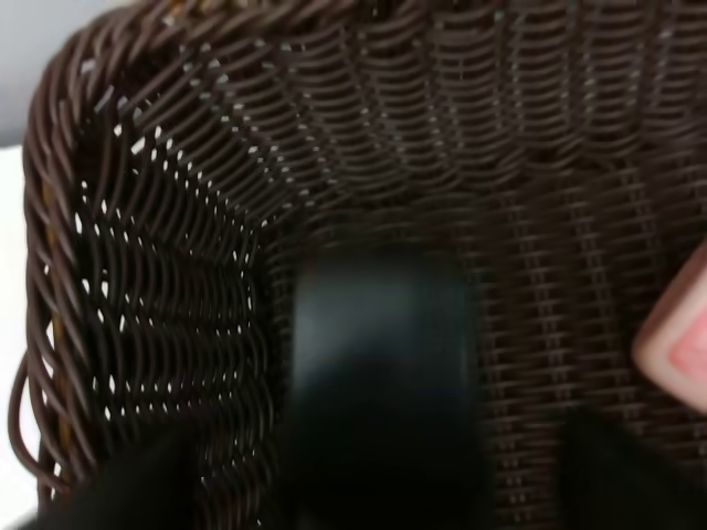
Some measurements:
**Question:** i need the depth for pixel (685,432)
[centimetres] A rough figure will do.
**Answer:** Around 23cm.

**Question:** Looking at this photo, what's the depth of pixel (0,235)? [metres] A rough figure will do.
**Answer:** It's about 0.27m away.

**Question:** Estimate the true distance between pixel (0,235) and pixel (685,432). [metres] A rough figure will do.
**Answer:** roughly 0.27m

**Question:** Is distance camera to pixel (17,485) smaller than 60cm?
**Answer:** yep

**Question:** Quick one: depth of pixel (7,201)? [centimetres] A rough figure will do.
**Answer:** 27cm from the camera.

